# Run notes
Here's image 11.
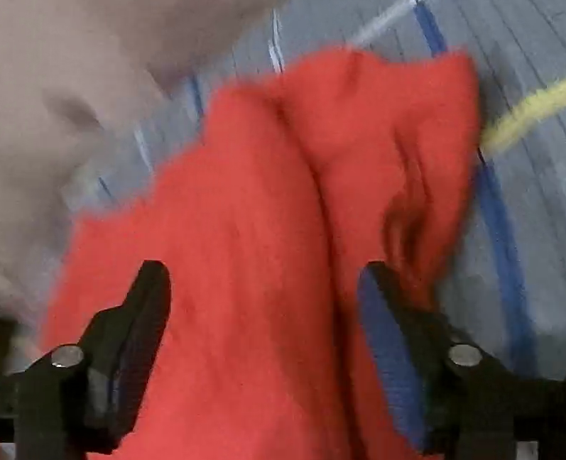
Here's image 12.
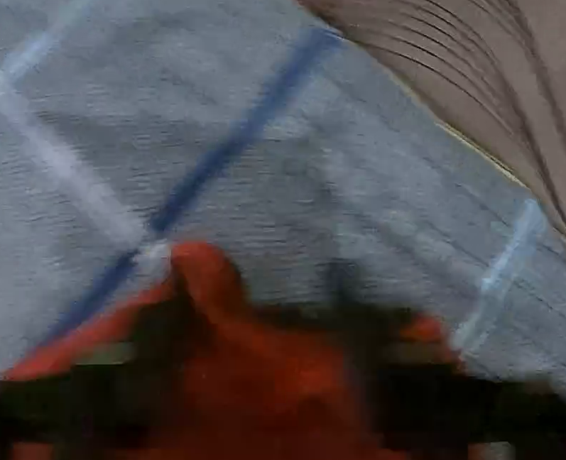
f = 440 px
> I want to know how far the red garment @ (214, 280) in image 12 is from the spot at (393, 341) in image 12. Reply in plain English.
Around 55 mm.
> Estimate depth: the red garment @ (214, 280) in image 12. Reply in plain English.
122 mm.
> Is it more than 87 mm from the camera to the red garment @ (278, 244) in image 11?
Yes.
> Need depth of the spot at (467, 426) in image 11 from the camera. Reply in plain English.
66 mm or so.
